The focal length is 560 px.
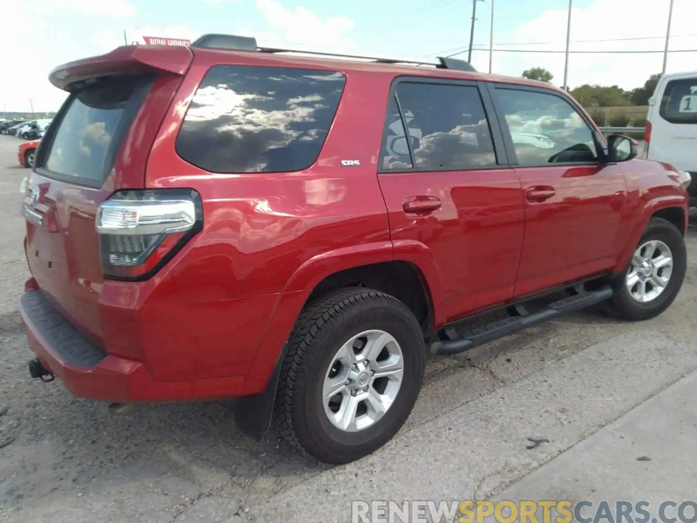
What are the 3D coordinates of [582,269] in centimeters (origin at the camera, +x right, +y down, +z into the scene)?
(163, 6, 385)

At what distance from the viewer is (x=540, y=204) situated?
3373mm

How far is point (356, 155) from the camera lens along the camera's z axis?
103 inches

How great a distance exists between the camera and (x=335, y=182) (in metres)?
2.50

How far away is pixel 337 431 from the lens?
2608 millimetres

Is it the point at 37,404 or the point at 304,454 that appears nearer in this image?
the point at 304,454

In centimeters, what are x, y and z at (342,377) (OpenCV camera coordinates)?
(-3, 55, 262)

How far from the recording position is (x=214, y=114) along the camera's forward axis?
2257 millimetres

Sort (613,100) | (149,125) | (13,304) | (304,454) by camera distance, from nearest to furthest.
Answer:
(149,125) < (304,454) < (13,304) < (613,100)

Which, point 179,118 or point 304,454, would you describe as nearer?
point 179,118

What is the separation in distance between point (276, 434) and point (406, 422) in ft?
2.58

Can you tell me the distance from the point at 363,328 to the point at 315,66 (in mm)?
1234

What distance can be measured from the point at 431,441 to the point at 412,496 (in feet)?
1.45

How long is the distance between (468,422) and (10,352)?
3.10 metres

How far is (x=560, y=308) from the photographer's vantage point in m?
3.71

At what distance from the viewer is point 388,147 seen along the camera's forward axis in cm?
275

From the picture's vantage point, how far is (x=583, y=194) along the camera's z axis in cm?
364

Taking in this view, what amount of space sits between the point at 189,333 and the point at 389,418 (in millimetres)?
1135

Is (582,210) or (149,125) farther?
(582,210)

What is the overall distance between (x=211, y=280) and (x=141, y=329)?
307 millimetres

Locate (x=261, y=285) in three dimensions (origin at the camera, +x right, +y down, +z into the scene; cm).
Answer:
(-35, 10, 227)

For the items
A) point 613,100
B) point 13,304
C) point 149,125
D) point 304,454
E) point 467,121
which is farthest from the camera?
point 613,100

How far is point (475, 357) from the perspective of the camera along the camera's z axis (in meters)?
3.86
